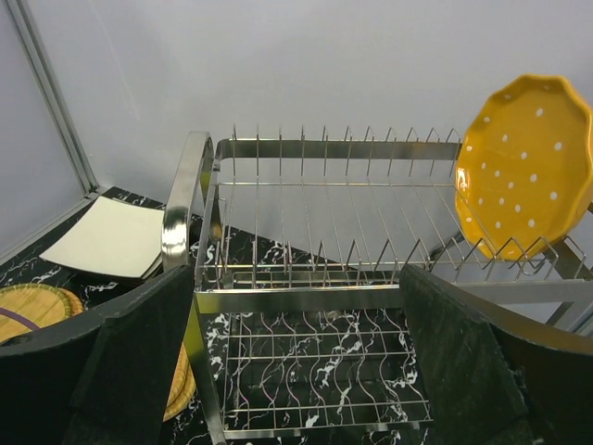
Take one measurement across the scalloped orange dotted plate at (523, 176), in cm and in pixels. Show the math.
True size ≈ 18.3 cm
Edges: (523, 75), (523, 254)
Size in pixels = 254 − 75 = 179 px
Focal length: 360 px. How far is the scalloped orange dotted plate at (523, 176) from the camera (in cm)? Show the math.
Distance from the camera = focal length × true size / size in pixels = 360 × 18.3 / 179 = 36.8 cm
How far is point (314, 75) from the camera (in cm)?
57.8
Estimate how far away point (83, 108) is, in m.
0.83
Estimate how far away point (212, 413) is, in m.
0.45
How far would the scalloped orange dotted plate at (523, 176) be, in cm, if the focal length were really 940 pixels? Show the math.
Distance from the camera = focal length × true size / size in pixels = 940 × 18.3 / 179 = 96.1 cm
